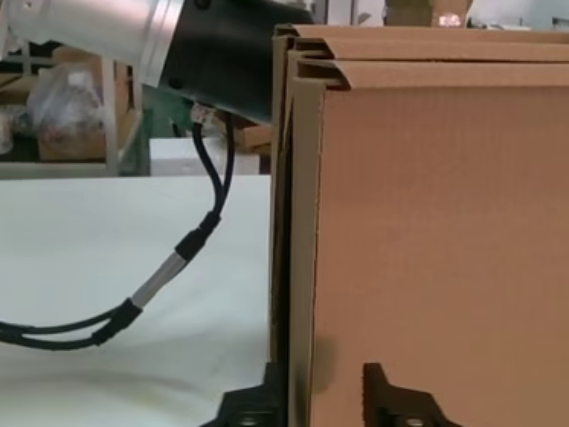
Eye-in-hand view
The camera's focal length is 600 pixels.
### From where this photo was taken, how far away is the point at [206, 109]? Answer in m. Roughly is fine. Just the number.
0.38

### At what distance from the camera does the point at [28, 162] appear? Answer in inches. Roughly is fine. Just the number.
72

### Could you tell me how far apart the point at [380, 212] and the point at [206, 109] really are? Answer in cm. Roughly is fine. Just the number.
20

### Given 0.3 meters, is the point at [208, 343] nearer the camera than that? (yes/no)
no

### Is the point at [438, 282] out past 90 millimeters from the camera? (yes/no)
yes

